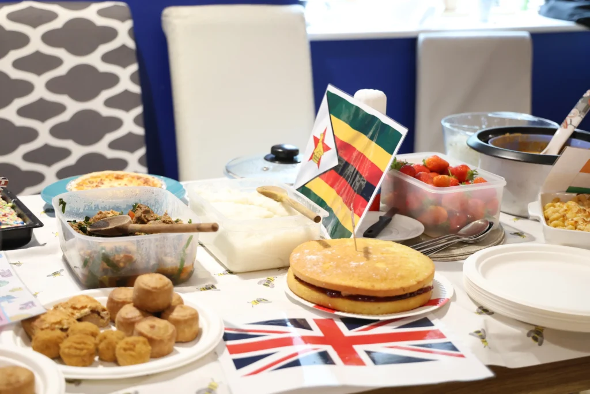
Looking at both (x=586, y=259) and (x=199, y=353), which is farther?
(x=586, y=259)

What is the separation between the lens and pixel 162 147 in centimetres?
258

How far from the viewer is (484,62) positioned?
273cm

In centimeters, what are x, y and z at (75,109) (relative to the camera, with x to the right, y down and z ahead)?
(-76, -30, 206)

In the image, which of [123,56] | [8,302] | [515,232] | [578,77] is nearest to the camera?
[8,302]

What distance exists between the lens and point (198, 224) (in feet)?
2.98

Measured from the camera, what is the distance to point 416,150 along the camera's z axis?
2.74 meters

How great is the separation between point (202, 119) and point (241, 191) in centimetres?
95

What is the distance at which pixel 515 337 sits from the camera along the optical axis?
33.5 inches

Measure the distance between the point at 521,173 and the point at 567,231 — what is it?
0.86ft

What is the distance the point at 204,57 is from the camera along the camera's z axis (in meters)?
2.12

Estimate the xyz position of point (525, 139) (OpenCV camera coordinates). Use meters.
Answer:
(0.57, -0.14, 1.47)

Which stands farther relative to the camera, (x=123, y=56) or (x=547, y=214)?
(x=123, y=56)

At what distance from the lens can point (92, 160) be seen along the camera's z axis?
212 cm

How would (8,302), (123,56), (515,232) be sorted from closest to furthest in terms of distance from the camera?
1. (8,302)
2. (515,232)
3. (123,56)

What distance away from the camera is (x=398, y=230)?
1196mm

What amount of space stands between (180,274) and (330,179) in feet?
1.30

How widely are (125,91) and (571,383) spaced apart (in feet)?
5.65

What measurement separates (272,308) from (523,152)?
0.78 m

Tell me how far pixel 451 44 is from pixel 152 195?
1.90 metres

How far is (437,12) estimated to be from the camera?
2.91 meters

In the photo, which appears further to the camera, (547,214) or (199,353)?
(547,214)

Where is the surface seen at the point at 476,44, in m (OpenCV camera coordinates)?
(0.82, -0.69, 2.69)
